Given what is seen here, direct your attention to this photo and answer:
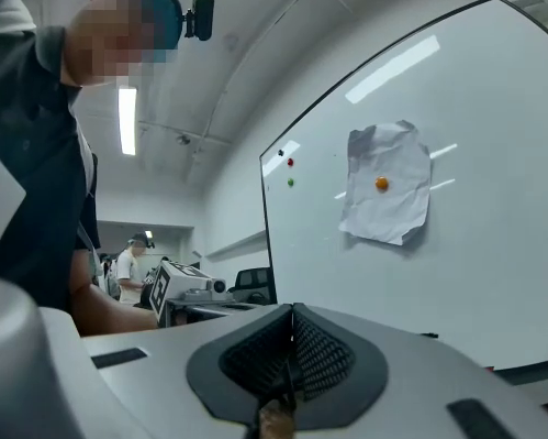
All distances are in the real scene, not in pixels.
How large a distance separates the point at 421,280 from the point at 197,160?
3170 mm

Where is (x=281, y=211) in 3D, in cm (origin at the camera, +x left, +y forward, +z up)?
(-3.1, 67.6, 3.1)

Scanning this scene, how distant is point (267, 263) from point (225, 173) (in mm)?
1608

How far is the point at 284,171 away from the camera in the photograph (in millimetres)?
673

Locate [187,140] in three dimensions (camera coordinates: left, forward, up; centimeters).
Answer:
(117.6, 203.4, 105.1)

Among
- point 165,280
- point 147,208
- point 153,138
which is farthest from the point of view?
point 147,208

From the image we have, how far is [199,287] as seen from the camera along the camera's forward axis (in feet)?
0.704

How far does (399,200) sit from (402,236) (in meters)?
0.086

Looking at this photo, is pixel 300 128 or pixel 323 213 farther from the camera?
pixel 300 128

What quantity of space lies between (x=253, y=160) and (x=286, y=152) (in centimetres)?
123.8

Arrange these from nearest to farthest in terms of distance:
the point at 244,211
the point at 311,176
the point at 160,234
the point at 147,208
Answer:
the point at 311,176
the point at 244,211
the point at 147,208
the point at 160,234

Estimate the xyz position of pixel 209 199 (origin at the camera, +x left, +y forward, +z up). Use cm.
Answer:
(124.5, 313.6, 38.0)

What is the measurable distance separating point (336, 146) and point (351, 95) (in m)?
0.180

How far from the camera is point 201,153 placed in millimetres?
2576

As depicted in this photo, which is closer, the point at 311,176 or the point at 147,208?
the point at 311,176

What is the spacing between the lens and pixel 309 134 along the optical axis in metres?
0.568

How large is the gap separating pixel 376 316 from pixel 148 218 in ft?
11.914

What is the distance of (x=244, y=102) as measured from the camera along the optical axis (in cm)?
179.9

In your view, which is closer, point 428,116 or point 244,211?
point 428,116

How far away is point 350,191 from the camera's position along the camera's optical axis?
0.416 m

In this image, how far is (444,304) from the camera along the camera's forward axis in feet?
0.684

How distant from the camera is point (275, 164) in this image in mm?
738

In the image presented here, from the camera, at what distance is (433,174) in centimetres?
24.9
